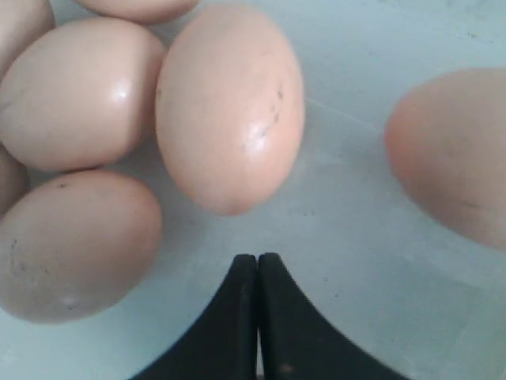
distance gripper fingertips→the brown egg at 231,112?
55 mm.

